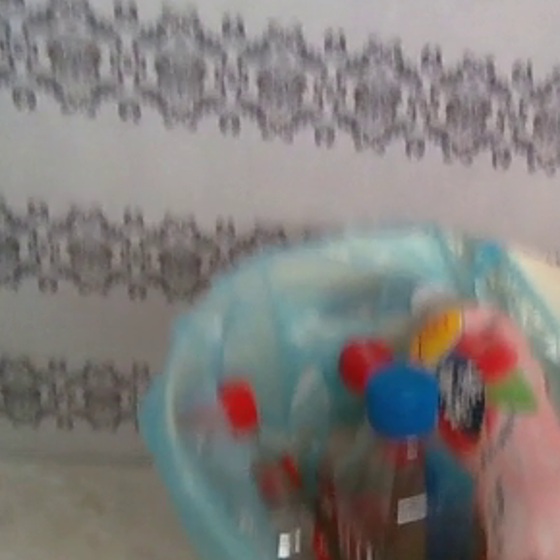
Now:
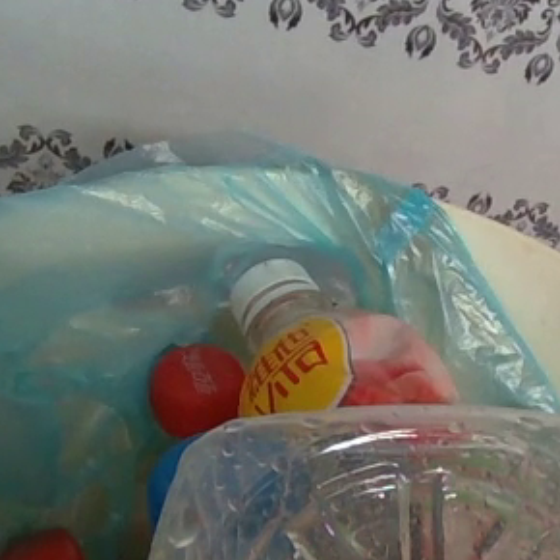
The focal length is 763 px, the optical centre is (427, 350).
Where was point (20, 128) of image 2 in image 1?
[256, 229]
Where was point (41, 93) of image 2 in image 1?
[270, 207]
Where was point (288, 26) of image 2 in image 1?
[417, 158]
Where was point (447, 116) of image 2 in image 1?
[523, 206]
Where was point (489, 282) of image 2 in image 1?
[540, 296]
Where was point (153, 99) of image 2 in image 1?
[335, 206]
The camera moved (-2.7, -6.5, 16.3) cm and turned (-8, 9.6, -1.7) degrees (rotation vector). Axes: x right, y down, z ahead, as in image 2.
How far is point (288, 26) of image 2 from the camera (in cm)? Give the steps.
Match in image 1: (417, 158)
Lens distortion: small
With the camera's turn undone = (417, 158) rotated by (8, -9.6, 1.7) degrees = (292, 33)
Parallax in y = 33 - 26 = 7 px, too small to triangulate
Depth by eye ≈ 31.3 cm
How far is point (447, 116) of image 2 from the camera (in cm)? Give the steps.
Match in image 1: (523, 206)
Lens distortion: small
With the camera's turn undone = (523, 206) rotated by (8, -9.6, 1.7) degrees = (402, 94)
Parallax in x = 402 - 447 = -45 px
Pixels from centre = 402 - 427 = -25 px
Depth = (focal length · move right - pixels from centre · move ahead) / parallax = (763 · (-2.7) - (-25) · 16.3) / (-45) = (-2060.1 - (-407.5)) / (-45) = -1652.6 / (-45) = 36.7 cm
